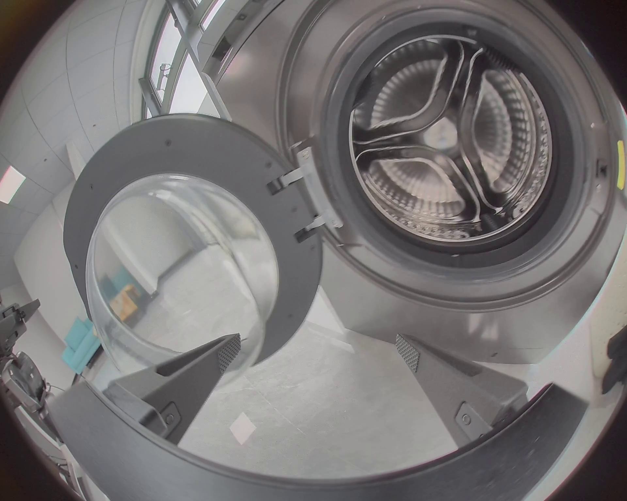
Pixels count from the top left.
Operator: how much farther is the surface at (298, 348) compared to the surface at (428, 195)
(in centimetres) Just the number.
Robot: 16.0
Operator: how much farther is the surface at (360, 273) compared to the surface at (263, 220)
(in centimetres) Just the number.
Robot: 9.1
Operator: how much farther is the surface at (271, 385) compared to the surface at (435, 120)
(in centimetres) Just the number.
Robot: 19.5
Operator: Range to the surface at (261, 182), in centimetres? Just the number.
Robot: 19.4
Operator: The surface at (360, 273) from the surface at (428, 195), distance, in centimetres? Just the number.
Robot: 30.9
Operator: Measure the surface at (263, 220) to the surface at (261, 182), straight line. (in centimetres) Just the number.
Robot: 4.9
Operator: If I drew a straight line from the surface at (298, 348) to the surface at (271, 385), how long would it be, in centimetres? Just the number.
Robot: 15.8
